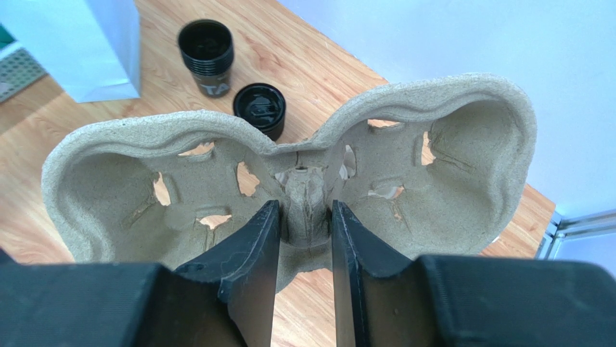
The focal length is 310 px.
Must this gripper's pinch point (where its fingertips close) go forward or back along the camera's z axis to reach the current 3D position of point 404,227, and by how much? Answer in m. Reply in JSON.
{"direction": "forward", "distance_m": 0.025}

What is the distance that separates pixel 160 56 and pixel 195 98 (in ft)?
0.41

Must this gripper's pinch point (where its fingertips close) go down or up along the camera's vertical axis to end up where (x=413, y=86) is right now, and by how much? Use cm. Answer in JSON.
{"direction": "up", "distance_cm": 5.1}

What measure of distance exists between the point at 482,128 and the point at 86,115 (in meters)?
0.65

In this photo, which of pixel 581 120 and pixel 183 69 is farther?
pixel 183 69

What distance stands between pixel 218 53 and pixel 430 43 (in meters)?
0.38

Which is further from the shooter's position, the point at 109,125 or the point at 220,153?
the point at 220,153

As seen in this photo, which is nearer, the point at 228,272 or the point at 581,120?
the point at 228,272

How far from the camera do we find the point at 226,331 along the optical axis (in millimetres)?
59

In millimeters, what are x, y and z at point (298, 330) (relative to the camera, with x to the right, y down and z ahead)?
(-9, 253, 496)

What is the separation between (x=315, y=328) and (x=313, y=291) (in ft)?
0.19

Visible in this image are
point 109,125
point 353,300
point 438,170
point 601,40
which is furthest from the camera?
point 601,40

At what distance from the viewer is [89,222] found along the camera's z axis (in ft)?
0.44

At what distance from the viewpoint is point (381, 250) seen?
0.281 feet

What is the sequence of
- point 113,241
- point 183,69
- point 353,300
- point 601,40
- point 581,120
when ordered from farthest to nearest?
point 183,69 > point 581,120 > point 601,40 > point 113,241 > point 353,300

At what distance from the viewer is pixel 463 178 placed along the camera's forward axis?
16.3 cm

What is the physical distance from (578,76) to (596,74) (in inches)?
0.74

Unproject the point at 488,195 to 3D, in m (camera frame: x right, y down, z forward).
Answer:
(0.091, 0.012, 0.152)

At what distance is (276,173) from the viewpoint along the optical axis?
0.14m

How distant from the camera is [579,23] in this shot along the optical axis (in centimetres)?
40.9

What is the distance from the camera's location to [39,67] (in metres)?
0.55

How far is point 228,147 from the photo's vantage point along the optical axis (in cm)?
15.6

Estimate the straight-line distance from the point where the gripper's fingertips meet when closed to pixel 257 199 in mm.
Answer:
33

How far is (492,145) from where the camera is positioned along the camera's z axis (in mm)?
147

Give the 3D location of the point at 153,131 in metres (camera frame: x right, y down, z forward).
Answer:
(-0.059, -0.016, 0.122)

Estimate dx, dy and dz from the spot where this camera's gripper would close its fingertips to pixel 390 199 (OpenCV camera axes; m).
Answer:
(0.051, -0.001, 0.031)

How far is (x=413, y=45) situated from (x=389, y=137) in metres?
0.50
